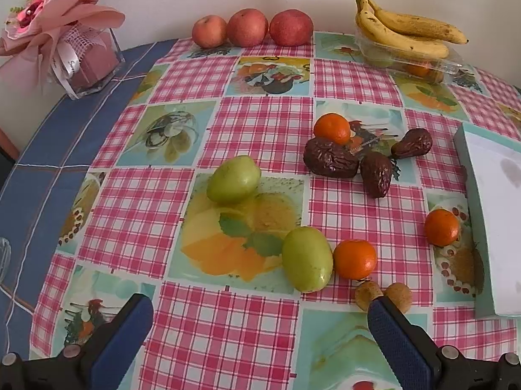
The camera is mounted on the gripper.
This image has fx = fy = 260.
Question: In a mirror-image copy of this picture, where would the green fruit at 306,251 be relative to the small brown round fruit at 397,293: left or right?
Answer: Right.

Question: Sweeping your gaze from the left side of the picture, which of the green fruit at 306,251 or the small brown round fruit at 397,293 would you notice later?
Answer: The small brown round fruit.

